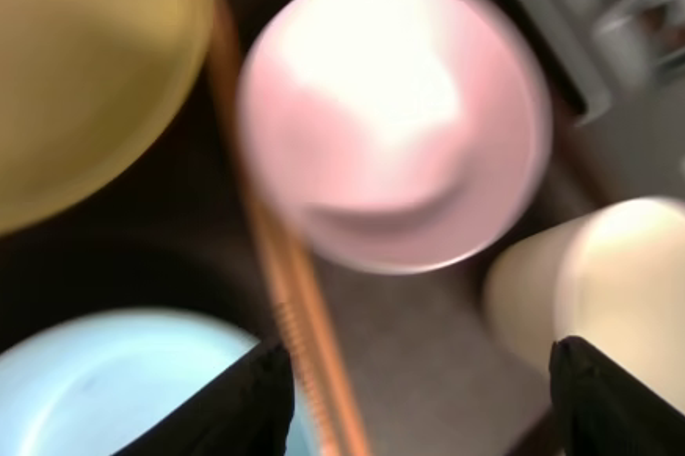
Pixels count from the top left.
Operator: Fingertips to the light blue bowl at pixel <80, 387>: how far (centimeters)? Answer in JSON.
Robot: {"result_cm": 15.8}
